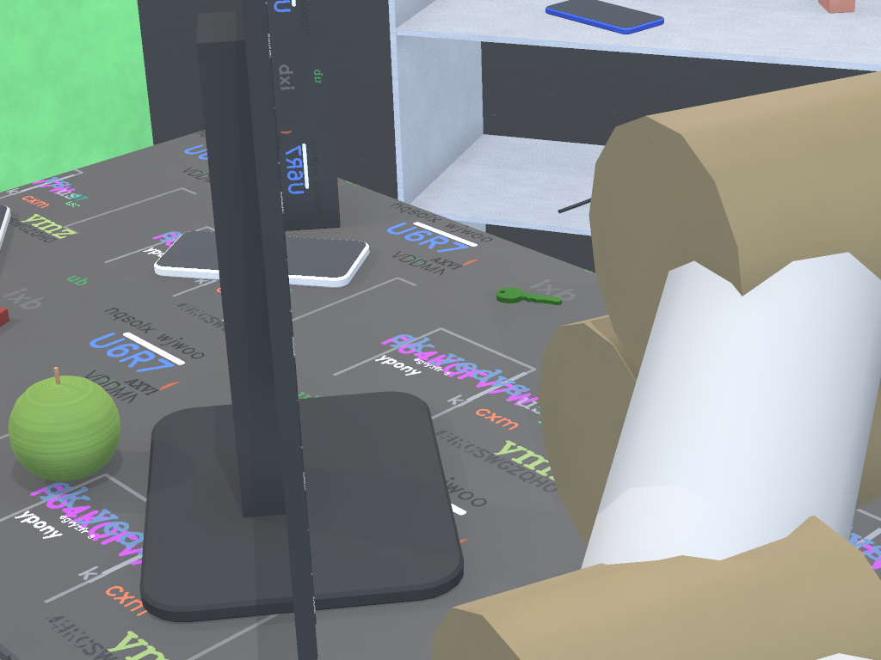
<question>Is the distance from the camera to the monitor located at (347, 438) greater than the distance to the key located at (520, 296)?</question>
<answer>No</answer>
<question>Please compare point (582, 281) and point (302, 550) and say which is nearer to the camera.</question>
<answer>Point (302, 550)</answer>
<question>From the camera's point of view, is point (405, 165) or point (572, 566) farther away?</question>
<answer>Point (405, 165)</answer>
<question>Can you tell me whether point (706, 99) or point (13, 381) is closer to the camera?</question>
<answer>Point (13, 381)</answer>
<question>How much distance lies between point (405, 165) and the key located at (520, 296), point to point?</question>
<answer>1.14 m</answer>
